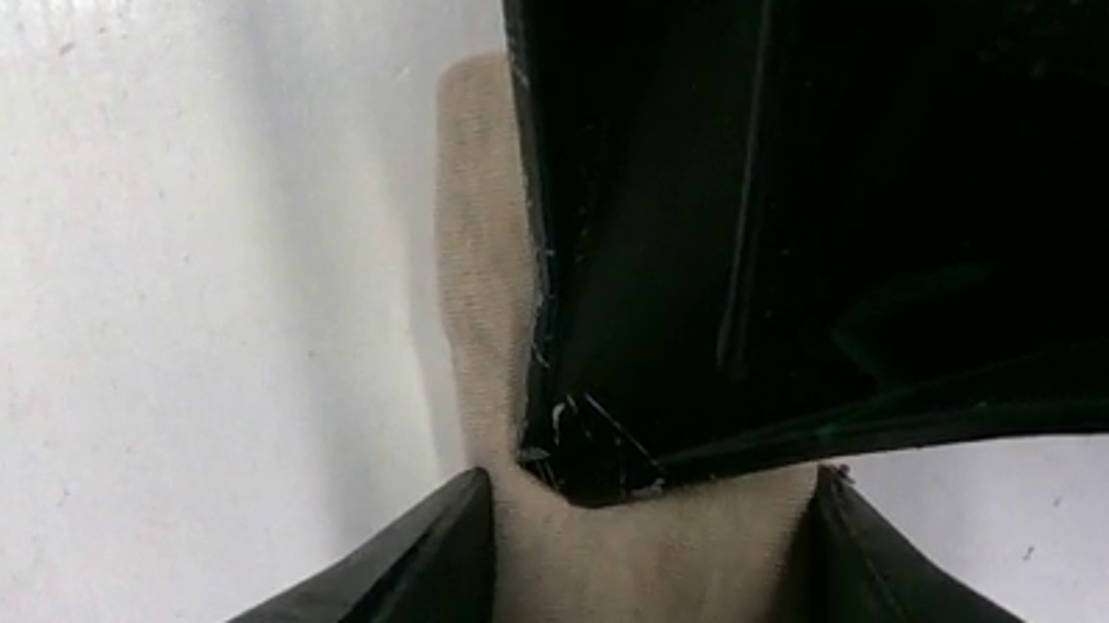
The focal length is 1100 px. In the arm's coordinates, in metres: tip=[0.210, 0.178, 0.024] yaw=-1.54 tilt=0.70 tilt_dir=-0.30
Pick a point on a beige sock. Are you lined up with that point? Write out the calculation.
Beige sock: pixel (649, 618)
Spot straight below the gripper: (647, 491)
Gap right in the image ~ -0.005 m
Gap up in the image ~ -0.009 m
Image right, in the arm's axes = (cos(yaw), sin(yaw)) = (cos(-1.54), sin(-1.54)) = (0.031, -1.000)
Image up, in the arm's axes = (-sin(yaw), cos(yaw)) = (1.000, 0.031)
Move = gap right * image right + gap up * image up = -0.005 * (0.031, -1.000) + (-0.009) * (1.000, 0.031) = (-0.009, 0.005) m
New position = tip + move = (0.210, 0.178) + (-0.009, 0.005) = (0.201, 0.183) m
Distance to move = sqrt((-0.009)**2 + 0.005**2) = 0.010 m
Lined up (within 0.02 m)? 0.010 < 0.02, so yes
